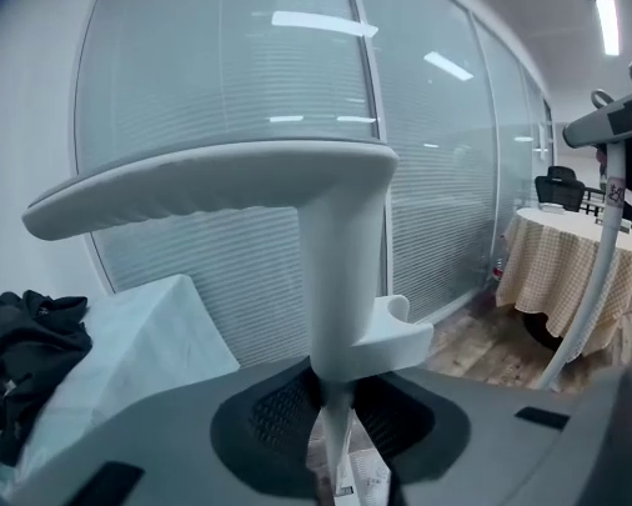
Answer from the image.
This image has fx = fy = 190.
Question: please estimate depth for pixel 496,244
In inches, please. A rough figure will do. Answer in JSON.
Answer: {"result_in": 45}

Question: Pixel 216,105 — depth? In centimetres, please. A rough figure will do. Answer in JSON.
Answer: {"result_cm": 47}

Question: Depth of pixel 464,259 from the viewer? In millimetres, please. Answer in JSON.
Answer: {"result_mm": 1049}

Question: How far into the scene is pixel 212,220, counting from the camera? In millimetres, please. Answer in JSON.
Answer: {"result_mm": 567}

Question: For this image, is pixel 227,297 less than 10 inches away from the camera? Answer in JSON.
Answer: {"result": false}

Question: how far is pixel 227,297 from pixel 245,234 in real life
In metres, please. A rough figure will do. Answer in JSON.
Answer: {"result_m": 0.24}

